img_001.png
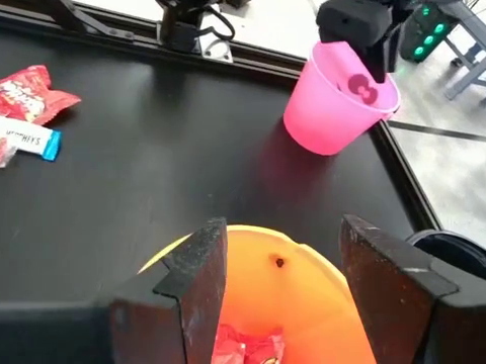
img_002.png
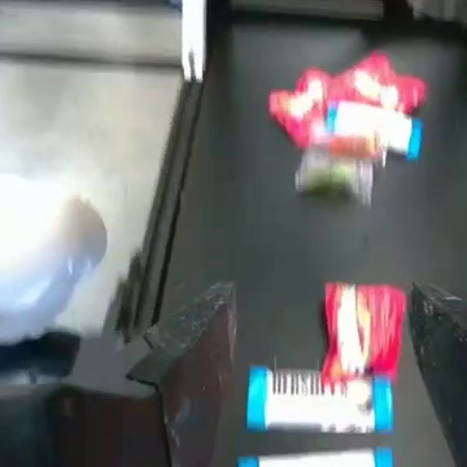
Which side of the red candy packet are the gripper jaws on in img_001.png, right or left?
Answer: Right
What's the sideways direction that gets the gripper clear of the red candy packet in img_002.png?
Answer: Left
